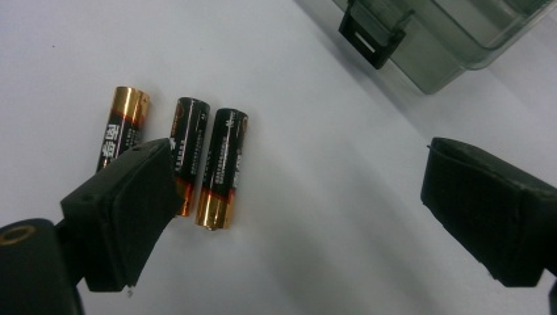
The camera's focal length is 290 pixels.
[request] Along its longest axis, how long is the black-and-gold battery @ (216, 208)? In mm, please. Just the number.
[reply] 50
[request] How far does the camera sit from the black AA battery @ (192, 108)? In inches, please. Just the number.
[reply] 4.7
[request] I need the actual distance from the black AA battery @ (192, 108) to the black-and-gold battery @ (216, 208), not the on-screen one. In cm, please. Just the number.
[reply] 4.3
